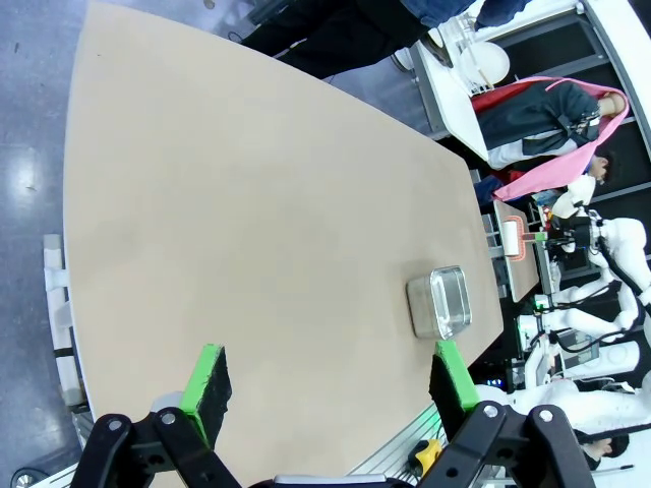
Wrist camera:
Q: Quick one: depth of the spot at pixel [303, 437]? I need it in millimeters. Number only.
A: 389
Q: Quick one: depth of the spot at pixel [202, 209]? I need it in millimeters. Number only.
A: 361
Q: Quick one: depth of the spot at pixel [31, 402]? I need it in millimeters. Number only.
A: 761
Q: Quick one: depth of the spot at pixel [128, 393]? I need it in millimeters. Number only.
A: 259
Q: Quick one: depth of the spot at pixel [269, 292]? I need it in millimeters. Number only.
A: 405
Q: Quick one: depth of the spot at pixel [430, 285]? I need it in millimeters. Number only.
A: 603
